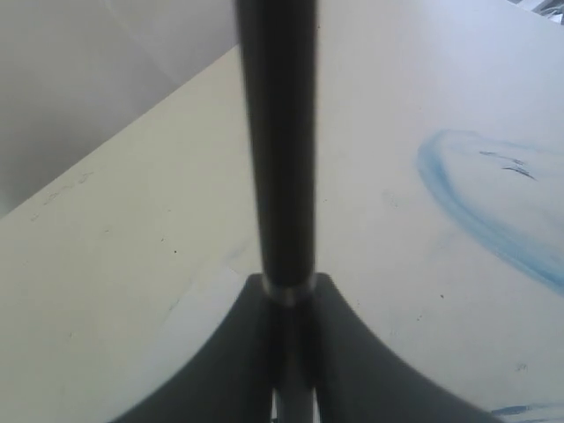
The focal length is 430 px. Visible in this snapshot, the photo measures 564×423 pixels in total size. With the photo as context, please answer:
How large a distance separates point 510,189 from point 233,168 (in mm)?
236

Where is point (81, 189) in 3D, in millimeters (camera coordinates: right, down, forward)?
(-228, -4, 500)

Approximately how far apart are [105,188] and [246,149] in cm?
17.4

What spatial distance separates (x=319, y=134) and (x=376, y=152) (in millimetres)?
60

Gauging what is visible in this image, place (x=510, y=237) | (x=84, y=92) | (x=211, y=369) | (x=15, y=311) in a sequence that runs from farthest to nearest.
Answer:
(x=84, y=92)
(x=15, y=311)
(x=510, y=237)
(x=211, y=369)

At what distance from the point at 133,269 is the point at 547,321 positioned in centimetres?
32.8

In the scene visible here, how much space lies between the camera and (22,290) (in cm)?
45.0

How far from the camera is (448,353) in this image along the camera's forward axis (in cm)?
26.6

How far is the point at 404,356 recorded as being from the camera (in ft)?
0.903

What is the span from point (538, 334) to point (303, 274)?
22.5 cm

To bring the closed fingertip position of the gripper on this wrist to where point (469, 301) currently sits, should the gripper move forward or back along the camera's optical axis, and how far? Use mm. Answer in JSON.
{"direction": "forward", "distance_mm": 157}

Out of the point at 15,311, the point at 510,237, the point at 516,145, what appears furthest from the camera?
the point at 15,311

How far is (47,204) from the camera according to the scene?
510mm

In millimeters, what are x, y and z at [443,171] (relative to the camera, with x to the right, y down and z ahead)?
(123, -16, 331)

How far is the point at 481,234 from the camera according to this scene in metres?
0.295

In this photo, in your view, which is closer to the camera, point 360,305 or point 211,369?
point 211,369

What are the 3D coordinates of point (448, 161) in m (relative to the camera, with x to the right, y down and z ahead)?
(0.128, -0.024, 0.334)

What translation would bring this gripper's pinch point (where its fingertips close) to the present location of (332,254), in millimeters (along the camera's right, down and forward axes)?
(38, 13, 211)

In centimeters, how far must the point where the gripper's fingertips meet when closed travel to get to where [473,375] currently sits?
18.9

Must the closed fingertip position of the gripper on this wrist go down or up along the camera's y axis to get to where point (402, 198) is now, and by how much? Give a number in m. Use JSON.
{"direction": "up", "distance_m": 0.029}

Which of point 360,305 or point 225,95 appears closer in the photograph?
point 360,305

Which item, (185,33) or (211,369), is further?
(185,33)

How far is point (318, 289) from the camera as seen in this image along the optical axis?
0.346ft

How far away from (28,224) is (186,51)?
0.293m

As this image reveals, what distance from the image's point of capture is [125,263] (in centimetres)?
41.1

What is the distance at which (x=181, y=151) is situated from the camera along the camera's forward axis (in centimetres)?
46.4

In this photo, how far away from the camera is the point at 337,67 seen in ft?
1.436
